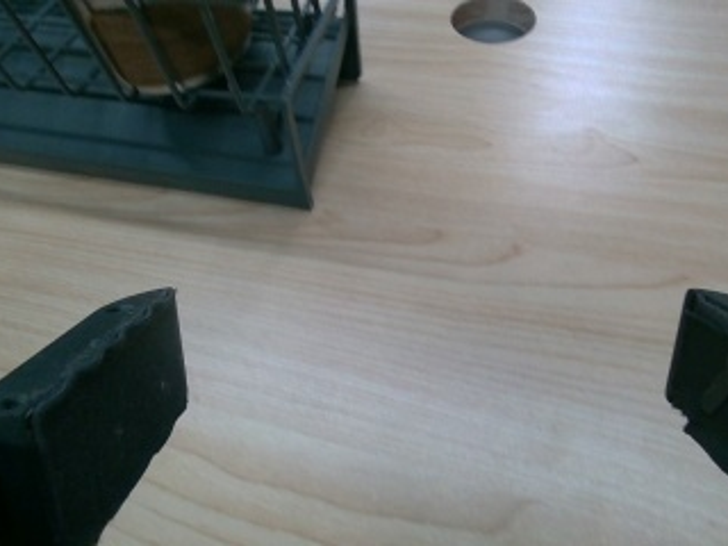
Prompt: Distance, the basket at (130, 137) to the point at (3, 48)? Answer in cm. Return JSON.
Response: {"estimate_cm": 9.6}

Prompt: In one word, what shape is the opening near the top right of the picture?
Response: Round

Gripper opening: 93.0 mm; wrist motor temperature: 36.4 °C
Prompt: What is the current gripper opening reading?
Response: The gripper opening reads 93.0 mm.

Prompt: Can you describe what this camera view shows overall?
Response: Two dark gripper fingers reach in from the left and right edges over a light wood-grain surface. At the upper left is a dark wire rack holding something brown with a pale edge. Near the top right, there is a round hole in the surface.

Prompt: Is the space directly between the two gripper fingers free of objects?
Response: Yes, there is only bare surface between them.

